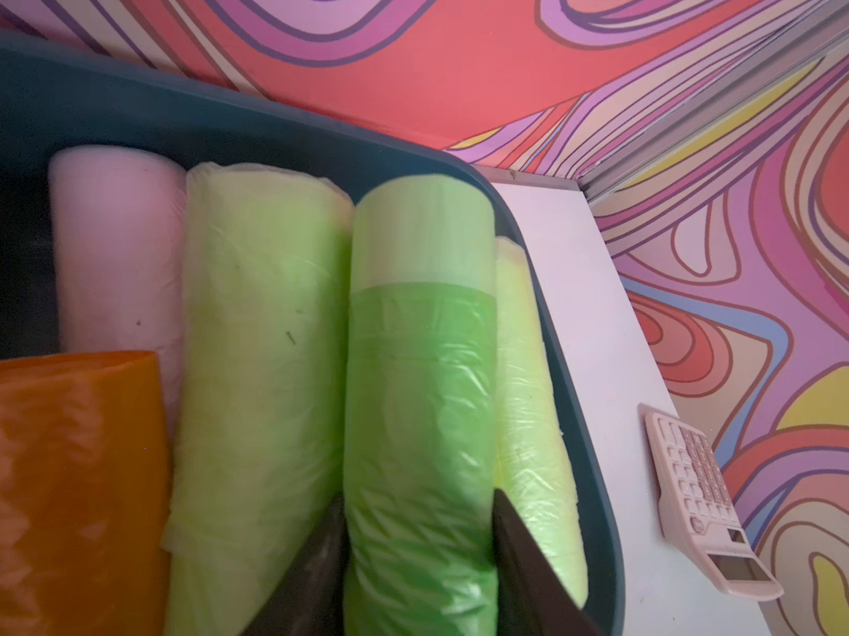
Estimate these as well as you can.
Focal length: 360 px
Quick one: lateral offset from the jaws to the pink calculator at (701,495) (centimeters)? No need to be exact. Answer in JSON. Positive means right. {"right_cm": 27}
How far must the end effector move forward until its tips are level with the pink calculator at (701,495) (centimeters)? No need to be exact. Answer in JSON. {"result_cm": 17}
